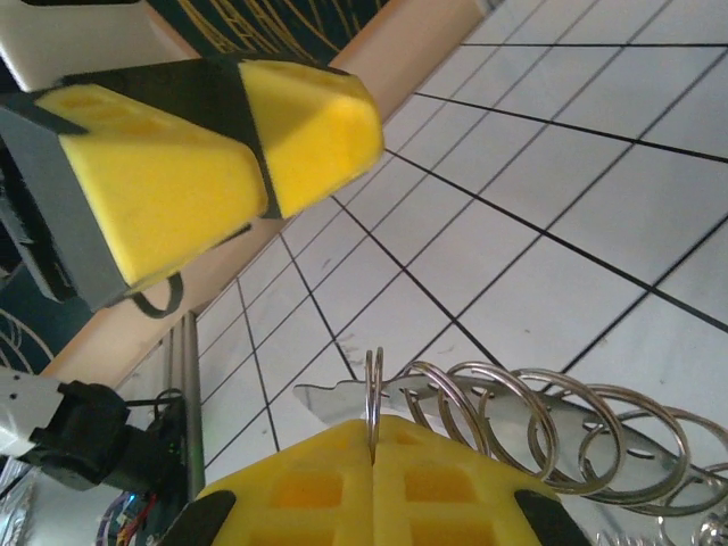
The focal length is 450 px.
Operator: Along the viewing direction, how far away is the spot at pixel (609, 330)? In centimetres, please. A rough figure will do. Reply in plain English.
Robot: The image puts the spot at pixel (609, 330) at a depth of 28 centimetres.
Operator: What's the depth to the spot at pixel (187, 313)? In centimetres, please. A rough figure will do. Reply in plain English.
Robot: Relative to the camera, the spot at pixel (187, 313) sits at a depth of 78 centimetres.
Operator: Which one is closer up, the spot at pixel (208, 25) or the spot at pixel (305, 488)? Reply in plain English.
Robot: Comparing the spot at pixel (208, 25) with the spot at pixel (305, 488), the nearer to the camera is the spot at pixel (305, 488).
